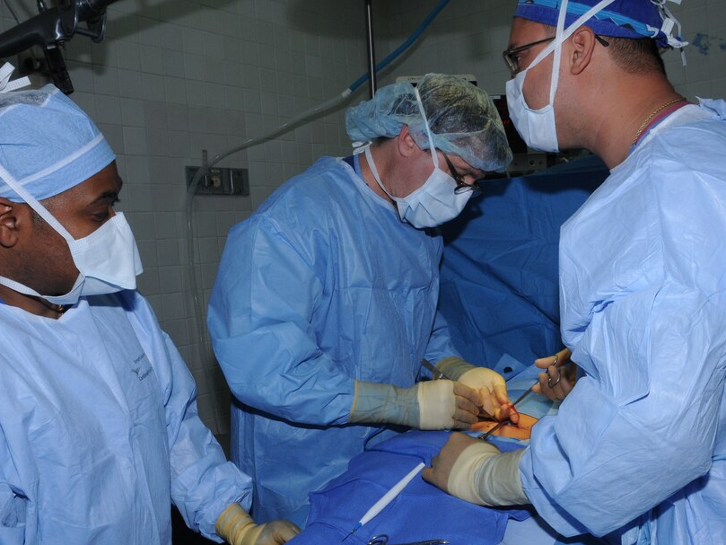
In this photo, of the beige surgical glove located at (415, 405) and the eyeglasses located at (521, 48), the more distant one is the beige surgical glove.
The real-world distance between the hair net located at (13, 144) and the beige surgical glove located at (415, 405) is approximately 79 centimeters.
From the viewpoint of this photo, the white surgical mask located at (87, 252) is 104 centimeters away.
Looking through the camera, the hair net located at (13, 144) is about 97 centimeters away.
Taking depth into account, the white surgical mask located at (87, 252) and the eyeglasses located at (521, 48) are 65 centimeters apart.
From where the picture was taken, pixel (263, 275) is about 137 centimeters away.
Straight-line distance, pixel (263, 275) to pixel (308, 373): 19 centimeters.
